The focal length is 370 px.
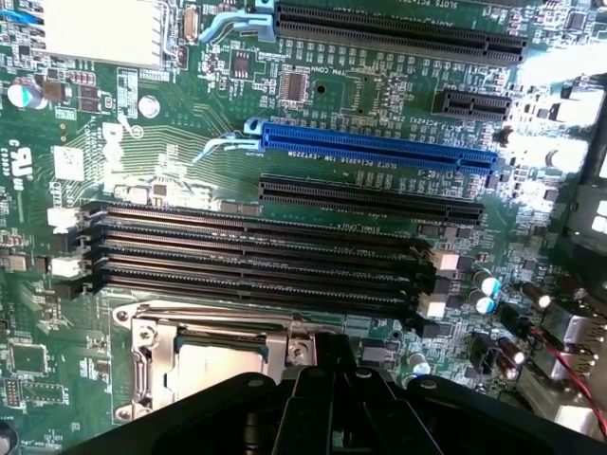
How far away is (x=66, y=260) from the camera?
14.3 centimetres

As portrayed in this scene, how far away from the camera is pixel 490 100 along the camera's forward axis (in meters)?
0.135

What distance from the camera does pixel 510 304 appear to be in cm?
16.8

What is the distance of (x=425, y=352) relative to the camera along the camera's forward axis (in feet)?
0.582

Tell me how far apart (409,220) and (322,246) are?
1.51 inches

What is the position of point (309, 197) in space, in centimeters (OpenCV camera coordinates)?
(0.3, -1.3, 14.5)

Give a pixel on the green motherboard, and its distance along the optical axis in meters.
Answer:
(172,181), 0.153 meters

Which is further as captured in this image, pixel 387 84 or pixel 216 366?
pixel 216 366

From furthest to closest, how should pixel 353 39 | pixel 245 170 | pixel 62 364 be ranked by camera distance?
pixel 62 364, pixel 245 170, pixel 353 39

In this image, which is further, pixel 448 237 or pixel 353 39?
pixel 448 237

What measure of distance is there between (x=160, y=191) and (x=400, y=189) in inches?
3.91

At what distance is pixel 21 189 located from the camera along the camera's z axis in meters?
0.153

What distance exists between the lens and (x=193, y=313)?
0.168 meters

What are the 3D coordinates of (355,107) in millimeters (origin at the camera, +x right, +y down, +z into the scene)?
(20, -48, 145)

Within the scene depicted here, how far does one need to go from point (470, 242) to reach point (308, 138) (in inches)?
3.32

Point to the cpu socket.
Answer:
(166, 364)

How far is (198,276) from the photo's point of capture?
0.533 ft

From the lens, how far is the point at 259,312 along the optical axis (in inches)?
6.67
